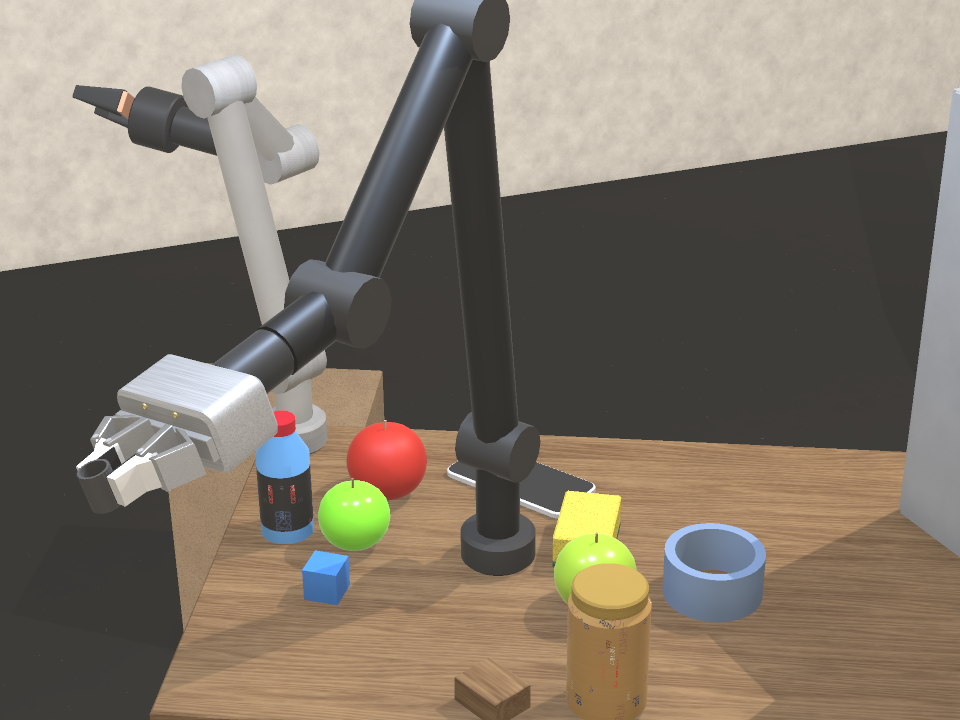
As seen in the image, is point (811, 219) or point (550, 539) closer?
point (550, 539)

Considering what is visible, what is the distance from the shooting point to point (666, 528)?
1765mm

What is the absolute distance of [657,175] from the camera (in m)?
5.110

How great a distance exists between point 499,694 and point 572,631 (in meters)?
0.089

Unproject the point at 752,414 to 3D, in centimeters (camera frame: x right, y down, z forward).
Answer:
(60.8, 12.2, 386.4)

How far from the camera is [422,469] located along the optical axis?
5.889ft

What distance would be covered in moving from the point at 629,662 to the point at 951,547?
43.8 cm

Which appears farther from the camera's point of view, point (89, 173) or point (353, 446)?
point (89, 173)

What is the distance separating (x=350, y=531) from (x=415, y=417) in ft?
7.107

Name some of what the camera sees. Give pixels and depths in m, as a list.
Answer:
- bottle (285, 484): 1.712 m

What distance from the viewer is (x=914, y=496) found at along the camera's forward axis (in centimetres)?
176.0

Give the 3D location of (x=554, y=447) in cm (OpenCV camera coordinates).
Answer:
(8.2, 9.6, 190.8)

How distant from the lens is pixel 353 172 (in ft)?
15.676

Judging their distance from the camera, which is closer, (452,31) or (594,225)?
(452,31)

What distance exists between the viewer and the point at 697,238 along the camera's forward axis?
15.450 ft

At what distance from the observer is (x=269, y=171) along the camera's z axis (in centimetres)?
189.0

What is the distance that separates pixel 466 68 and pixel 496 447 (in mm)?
394

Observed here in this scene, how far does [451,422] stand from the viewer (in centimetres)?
384.2
